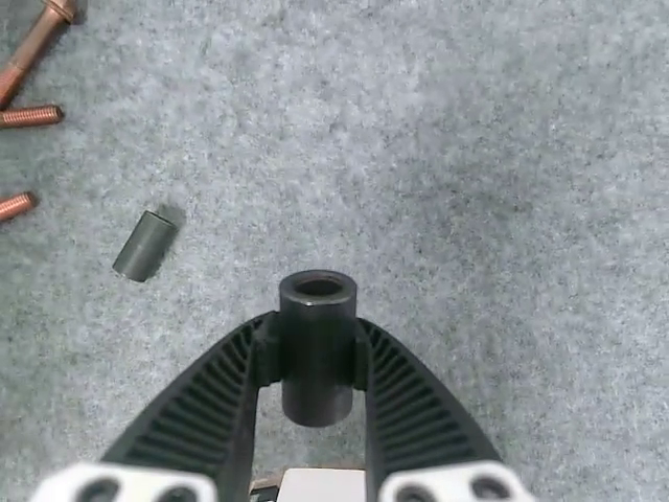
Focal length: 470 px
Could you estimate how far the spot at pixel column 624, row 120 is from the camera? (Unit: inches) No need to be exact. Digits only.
10
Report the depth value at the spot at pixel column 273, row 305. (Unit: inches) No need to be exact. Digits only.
10
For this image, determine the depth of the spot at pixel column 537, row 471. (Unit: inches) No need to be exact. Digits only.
10
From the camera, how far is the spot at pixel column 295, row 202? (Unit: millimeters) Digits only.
257
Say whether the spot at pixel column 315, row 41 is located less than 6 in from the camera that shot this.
no
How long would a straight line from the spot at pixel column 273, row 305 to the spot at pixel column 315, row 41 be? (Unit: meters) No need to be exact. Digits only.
0.15
